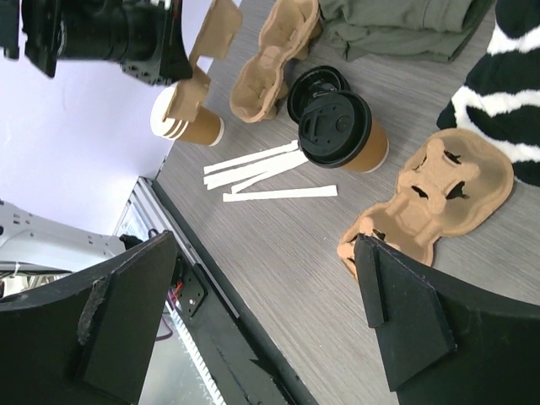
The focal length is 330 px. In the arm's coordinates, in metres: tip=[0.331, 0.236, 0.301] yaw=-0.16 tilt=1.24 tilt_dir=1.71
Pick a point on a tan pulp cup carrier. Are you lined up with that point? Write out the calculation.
Tan pulp cup carrier: pixel (456, 180)
Where the gripper would land, going straight down: (437, 270)
Gap right in the image ≈ 0.040 m
Gap up in the image ≈ 0.080 m
Image right, in the arm's axes = (cos(yaw), sin(yaw)) = (cos(-0.16), sin(-0.16)) = (0.987, -0.159)
Image up, in the arm's axes = (-sin(yaw), cos(yaw)) = (0.159, 0.987)
Move = gap right · image right + gap up · image up = 0.040 · (0.987, -0.159) + 0.080 · (0.159, 0.987) = (0.052, 0.073) m
Target = tip + move = (0.331, 0.236) + (0.052, 0.073) = (0.383, 0.309) m
Length of the move = √(0.052² + 0.073²) = 0.090 m
Lined up (within 0.02 m)? 0.090 ≥ 0.02, so no
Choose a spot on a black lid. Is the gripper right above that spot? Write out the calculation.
Black lid: pixel (334, 128)
Where the gripper would land, going straight down: (437, 270)
Gap right in the image ≈ -0.061 m
Gap up in the image ≈ 0.148 m
Image right, in the arm's axes = (cos(yaw), sin(yaw)) = (cos(-0.16), sin(-0.16)) = (0.987, -0.159)
Image up, in the arm's axes = (-sin(yaw), cos(yaw)) = (0.159, 0.987)
Move = gap right · image right + gap up · image up = -0.061 · (0.987, -0.159) + 0.148 · (0.159, 0.987) = (-0.037, 0.156) m
Target = tip + move = (0.331, 0.236) + (-0.037, 0.156) = (0.294, 0.392) m
Length of the move = √((-0.037)² + 0.156²) = 0.160 m
Lined up (within 0.02 m)? 0.160 ≥ 0.02, so no
